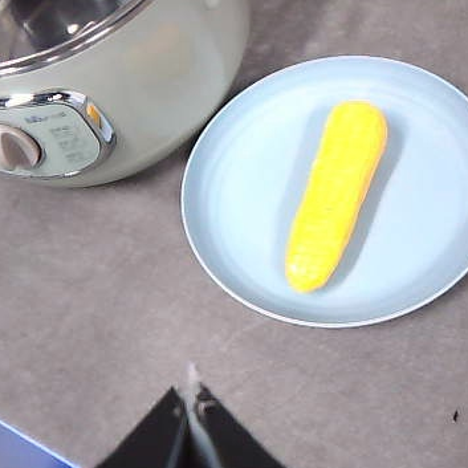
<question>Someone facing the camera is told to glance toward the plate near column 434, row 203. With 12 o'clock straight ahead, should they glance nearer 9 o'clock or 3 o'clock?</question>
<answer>9 o'clock</answer>
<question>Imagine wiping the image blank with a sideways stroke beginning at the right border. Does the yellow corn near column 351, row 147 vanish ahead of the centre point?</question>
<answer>yes</answer>
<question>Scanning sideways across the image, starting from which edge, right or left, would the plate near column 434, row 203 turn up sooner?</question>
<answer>right</answer>
